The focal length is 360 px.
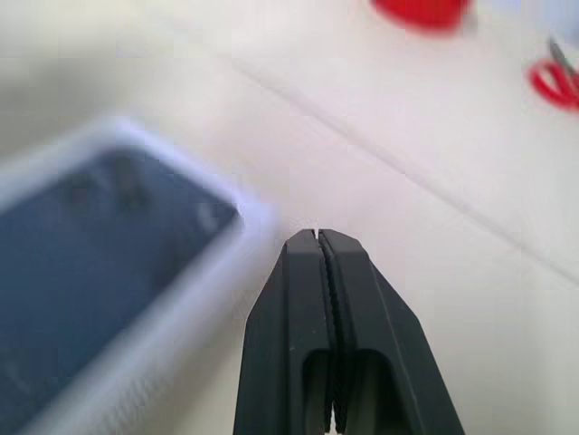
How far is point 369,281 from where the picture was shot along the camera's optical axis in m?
0.069

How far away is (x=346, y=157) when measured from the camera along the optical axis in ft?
0.789

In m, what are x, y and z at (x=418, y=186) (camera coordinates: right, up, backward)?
(0.090, 0.021, -0.239)

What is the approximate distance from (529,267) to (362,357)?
21.0cm

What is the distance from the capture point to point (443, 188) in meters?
0.243

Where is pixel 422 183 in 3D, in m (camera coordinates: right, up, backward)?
(0.093, 0.023, -0.242)

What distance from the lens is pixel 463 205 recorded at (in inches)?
9.35

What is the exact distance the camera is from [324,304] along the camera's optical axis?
0.065 meters

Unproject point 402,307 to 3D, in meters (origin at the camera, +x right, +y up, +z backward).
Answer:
(0.022, -0.017, -0.066)

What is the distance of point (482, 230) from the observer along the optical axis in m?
0.227

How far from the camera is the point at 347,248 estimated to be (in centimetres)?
7.8

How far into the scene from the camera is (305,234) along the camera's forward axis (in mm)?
89

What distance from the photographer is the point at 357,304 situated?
6.4 centimetres
